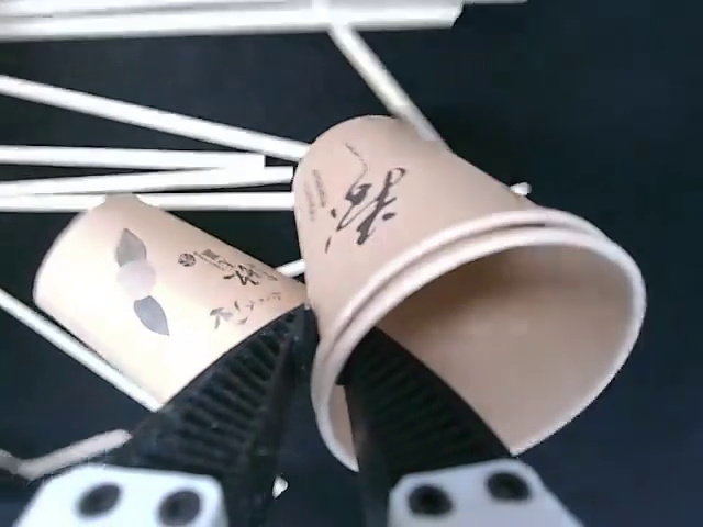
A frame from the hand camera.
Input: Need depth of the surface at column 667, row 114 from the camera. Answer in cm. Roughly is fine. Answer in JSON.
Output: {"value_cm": 20}
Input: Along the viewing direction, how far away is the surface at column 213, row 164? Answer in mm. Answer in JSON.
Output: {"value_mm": 200}
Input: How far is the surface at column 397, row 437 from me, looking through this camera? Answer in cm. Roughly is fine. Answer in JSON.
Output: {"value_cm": 9}
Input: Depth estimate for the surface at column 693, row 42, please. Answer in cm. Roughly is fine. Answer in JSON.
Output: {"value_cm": 19}
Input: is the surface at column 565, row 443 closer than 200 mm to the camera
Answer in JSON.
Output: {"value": false}
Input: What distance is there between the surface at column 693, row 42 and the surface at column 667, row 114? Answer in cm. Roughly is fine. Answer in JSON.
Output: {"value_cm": 3}
